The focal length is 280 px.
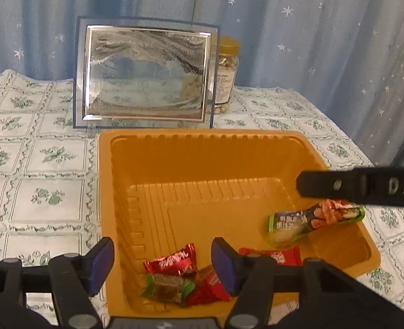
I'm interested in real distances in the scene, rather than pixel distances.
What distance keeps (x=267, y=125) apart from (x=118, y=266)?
0.42 metres

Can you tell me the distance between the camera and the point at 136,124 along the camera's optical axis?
1.342 ft

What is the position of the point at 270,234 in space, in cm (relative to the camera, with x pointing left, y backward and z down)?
(-8.0, -30.3, 7.8)

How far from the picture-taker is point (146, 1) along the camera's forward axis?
485 millimetres

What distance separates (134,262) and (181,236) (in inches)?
2.36

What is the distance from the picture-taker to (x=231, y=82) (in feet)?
1.64

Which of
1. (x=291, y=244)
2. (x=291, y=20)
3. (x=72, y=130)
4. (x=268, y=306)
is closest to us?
(x=268, y=306)

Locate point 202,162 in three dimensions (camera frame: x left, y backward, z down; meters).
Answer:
(0.000, -0.338, -0.003)

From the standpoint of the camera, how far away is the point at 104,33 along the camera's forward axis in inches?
13.85

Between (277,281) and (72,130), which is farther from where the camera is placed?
(72,130)

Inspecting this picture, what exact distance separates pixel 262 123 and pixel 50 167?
0.39 m

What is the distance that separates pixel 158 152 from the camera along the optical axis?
0.31 m

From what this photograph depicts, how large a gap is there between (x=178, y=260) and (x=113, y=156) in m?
0.13

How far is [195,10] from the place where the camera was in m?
0.55

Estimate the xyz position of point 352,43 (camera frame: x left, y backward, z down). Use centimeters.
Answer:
(-51.8, -76.1, -40.2)

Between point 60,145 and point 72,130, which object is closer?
point 60,145

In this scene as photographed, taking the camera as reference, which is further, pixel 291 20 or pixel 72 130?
pixel 291 20

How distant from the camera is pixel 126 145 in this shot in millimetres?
296

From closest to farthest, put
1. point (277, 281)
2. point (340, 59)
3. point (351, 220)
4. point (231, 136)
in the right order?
point (277, 281), point (351, 220), point (231, 136), point (340, 59)

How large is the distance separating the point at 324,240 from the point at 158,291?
20.4cm

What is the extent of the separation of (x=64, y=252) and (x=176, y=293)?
0.393 ft

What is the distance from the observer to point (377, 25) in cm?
67.4

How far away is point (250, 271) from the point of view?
3.75 inches
